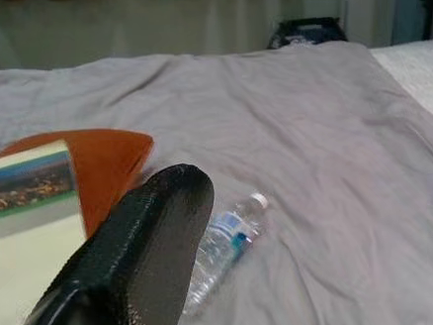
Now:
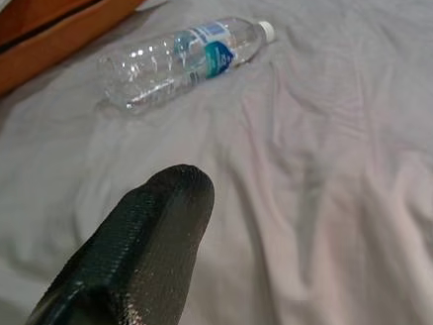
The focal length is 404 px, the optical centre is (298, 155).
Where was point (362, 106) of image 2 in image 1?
[369, 281]
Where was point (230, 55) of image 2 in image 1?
[247, 239]
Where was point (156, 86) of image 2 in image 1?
[205, 286]
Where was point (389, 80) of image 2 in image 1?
[376, 248]
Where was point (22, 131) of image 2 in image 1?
out of view
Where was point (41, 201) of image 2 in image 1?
out of view
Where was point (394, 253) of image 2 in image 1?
out of view
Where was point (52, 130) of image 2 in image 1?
out of view
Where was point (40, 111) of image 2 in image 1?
out of view
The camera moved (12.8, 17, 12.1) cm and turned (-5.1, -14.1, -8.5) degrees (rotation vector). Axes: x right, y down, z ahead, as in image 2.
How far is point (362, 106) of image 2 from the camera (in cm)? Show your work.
In image 1: (369, 281)
Lens distortion: small
With the camera's turn undone = (369, 281) rotated by (5.1, 14.1, 8.5) degrees = (456, 267)
Disparity in y = 267 − 106 = 161 px
Pixels from centre = 267 − 155 = 112 px
Depth = (focal length × move down − pixels from centre × move ahead) / disparity = (404 × 17 − 112 × 12.1) / 161 = (6868 − 1355.2) / 161 = 5512.8 / 161 = 34.2 cm
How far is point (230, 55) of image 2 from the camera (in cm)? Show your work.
In image 1: (247, 239)
Lens distortion: small
With the camera's turn undone = (247, 239) rotated by (5.1, 14.1, 8.5) degrees = (338, 201)
Disparity in y = 201 − 55 = 146 px
Pixels from centre = 201 − 155 = 46 px
Depth = (focal length × move down − pixels from centre × move ahead) / disparity = (404 × 17 − 46 × 12.1) / 146 = (6868 − 556.6) / 146 = 6311.4 / 146 = 43.2 cm
